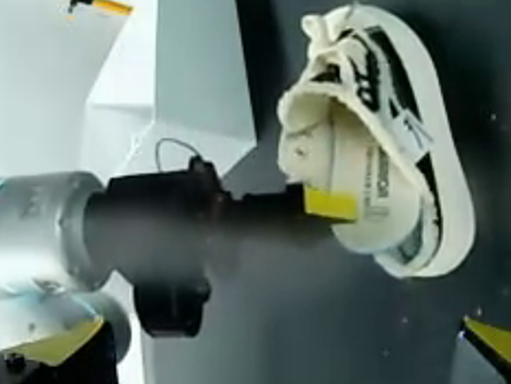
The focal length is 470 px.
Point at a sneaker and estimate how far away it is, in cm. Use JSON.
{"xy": [369, 102], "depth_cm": 31.8}
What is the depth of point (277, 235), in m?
0.319
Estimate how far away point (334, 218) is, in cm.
31.3
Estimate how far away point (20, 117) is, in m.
1.590
